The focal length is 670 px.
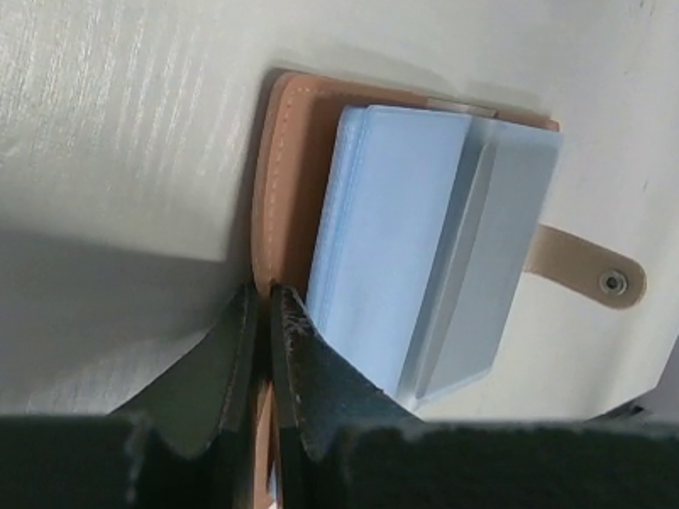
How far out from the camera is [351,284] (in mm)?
159

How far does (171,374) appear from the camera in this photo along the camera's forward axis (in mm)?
92

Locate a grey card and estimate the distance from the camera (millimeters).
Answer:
(493, 249), 223 millimeters

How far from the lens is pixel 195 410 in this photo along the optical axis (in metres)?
0.08

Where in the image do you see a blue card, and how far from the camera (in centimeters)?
[388, 229], 16.2 centimeters

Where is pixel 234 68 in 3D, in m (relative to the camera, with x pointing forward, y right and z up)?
(0.119, -0.019, 0.034)

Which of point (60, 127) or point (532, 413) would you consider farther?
point (532, 413)

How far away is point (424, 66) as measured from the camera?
168mm

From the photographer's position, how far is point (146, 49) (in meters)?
0.10

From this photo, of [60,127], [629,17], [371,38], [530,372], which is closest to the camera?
[60,127]

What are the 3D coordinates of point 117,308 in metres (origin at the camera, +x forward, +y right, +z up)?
(0.118, -0.041, -0.010)

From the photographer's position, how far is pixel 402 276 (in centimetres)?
17.8

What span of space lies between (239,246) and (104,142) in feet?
0.14

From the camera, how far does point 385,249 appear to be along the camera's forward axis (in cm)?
16.5

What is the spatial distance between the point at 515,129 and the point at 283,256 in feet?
0.32

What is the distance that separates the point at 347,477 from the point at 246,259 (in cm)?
11.1

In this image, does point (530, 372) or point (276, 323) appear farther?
point (530, 372)

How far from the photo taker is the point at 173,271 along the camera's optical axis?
12.6 centimetres

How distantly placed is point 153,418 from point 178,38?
2.48 inches
